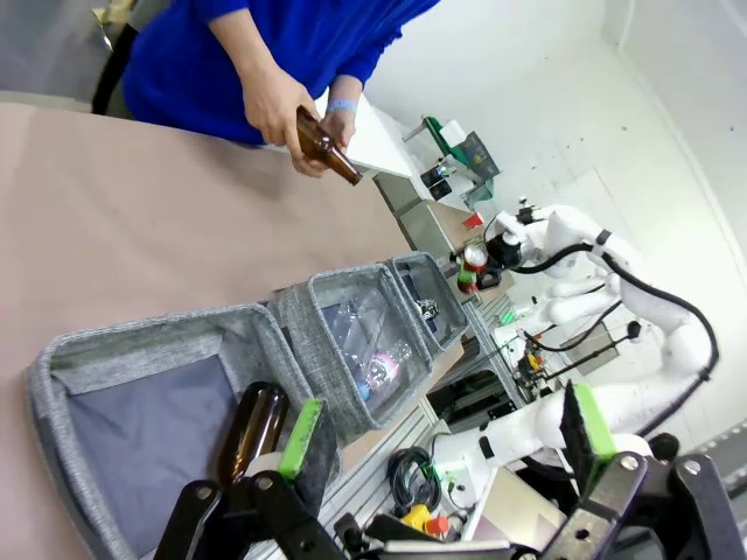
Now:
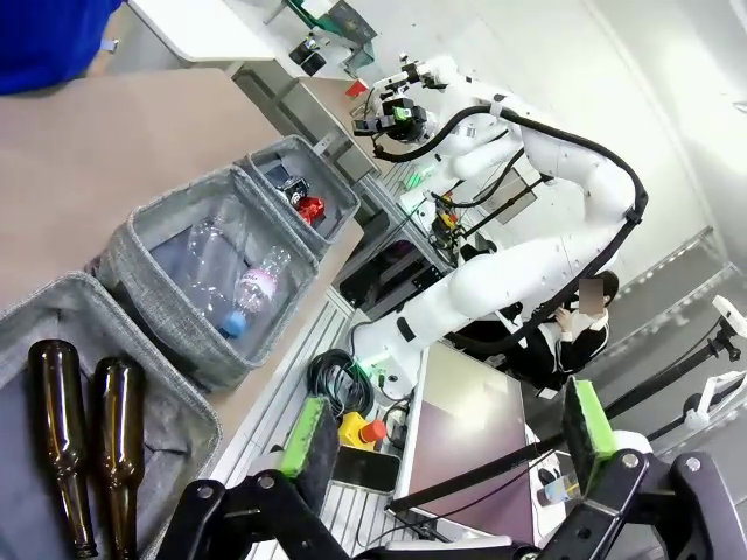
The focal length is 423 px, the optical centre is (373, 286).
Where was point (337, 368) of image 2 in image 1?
[415, 465]
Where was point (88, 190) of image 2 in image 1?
[260, 245]
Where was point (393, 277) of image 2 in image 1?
[468, 405]
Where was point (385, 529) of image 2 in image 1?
out of view
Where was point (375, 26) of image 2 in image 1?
[498, 163]
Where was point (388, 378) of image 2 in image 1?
[456, 487]
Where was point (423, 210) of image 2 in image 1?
[512, 346]
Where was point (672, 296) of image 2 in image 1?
[729, 467]
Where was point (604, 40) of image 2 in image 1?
[704, 204]
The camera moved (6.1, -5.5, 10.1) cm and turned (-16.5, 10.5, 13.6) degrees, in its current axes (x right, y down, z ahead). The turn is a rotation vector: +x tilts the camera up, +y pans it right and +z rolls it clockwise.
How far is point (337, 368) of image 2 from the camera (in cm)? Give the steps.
In image 1: (415, 465)
Lens distortion: too large to triangulate
Depth by eye ≈ 89.2 cm
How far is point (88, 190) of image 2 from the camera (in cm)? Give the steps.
In image 1: (260, 245)
Lens distortion: too large to triangulate
Depth by eye ≈ 47.2 cm
